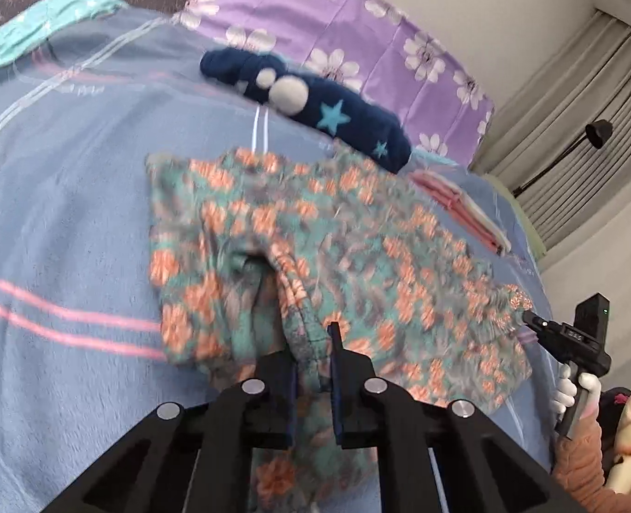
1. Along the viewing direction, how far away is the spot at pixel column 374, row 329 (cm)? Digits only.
18.0
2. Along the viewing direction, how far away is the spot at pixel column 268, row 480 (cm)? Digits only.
9.2
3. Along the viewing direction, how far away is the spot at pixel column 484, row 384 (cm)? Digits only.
22.0
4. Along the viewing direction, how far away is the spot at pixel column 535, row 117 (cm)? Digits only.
113.1
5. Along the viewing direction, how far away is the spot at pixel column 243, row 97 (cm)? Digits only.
37.7
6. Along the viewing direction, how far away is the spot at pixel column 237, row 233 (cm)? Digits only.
16.2
